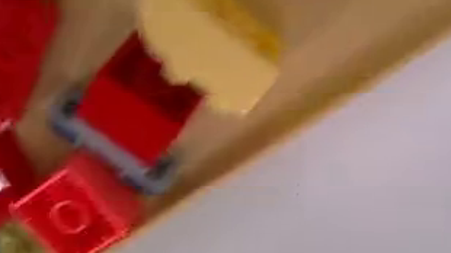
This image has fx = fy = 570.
Q: How far is the glossy red block at pixel (80,213) from me, looking through this camera? In cm, please. No need to be exact.
A: around 21 centimeters
Q: What's the camera's distance to the pale yellow curved block at pixel (210,42)? In cm, please. No need to be exact.
A: around 17 centimeters
Q: I'm curious how wide the glossy red block at pixel (80,213) is. In cm, please. No need to be exact.
A: around 4 centimeters
Q: I need the actual distance from the pale yellow curved block at pixel (210,42) to the glossy red block at pixel (80,213), not the on-screen one. In cm, please. No need to be exact.
A: around 9 centimeters
